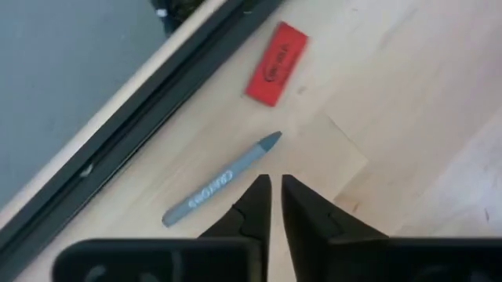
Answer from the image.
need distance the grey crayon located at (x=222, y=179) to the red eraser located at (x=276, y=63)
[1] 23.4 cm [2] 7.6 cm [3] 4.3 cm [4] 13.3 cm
2

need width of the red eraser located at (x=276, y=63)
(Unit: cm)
1.9 cm

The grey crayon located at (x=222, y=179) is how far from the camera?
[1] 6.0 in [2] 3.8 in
1

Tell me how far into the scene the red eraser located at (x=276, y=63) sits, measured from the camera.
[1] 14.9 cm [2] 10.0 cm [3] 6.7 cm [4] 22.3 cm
1

